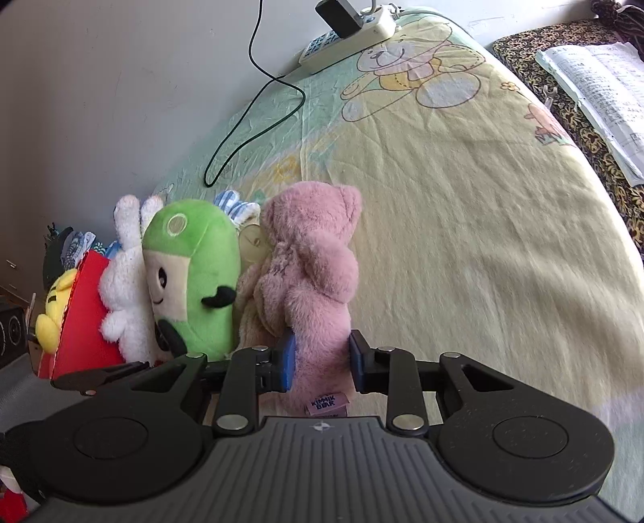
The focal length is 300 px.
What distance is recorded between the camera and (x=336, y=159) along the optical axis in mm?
275

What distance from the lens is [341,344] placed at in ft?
0.41

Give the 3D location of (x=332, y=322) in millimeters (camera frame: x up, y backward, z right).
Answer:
(-27, -130, 4)

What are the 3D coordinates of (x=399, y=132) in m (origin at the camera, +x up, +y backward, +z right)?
(0.111, -0.239, 0.066)

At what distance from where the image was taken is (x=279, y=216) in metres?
0.17

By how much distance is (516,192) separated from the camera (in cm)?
15.4

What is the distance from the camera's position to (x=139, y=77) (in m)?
0.46

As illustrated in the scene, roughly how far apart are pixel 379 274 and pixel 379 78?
9.98 inches

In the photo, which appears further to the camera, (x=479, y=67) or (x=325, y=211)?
(x=479, y=67)

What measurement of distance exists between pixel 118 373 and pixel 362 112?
0.32 meters

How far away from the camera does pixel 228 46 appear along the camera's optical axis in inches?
17.29

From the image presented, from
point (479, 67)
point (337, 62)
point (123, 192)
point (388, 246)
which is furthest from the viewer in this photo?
point (123, 192)

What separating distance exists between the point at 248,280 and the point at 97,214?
97.4 centimetres

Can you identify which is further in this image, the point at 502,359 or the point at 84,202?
the point at 84,202

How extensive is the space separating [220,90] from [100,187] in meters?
0.52

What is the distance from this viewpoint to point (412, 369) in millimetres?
80

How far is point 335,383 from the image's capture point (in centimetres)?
11.8

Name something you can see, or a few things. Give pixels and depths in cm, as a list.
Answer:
- pink plush bear (314,274): 13.9 cm
- yellow sheet (462,225): 16.9 cm
- white plush rabbit (124,290): 22.9 cm
- green plush toy (193,274): 17.3 cm
